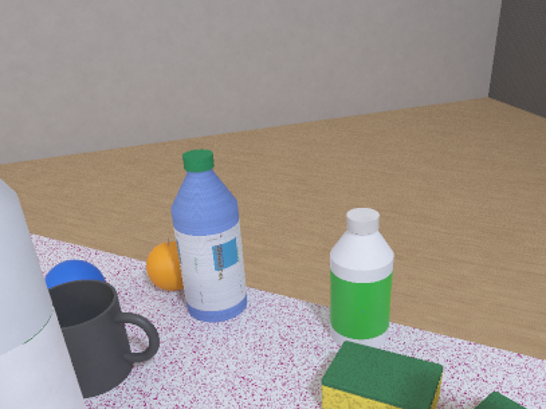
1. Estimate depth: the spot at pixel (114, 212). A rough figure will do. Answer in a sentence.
It's about 266 cm away.
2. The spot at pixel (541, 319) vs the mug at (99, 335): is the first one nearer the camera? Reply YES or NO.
NO
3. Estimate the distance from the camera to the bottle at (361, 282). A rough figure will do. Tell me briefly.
50 cm or so.
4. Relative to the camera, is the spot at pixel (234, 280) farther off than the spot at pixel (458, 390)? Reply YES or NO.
YES
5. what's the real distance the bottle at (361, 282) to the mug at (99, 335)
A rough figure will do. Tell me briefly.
Roughly 24 cm in a straight line.
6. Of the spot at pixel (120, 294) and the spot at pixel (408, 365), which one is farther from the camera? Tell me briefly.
Looks like the spot at pixel (120, 294).
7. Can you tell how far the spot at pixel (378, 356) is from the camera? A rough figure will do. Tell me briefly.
Depth: 47 cm.
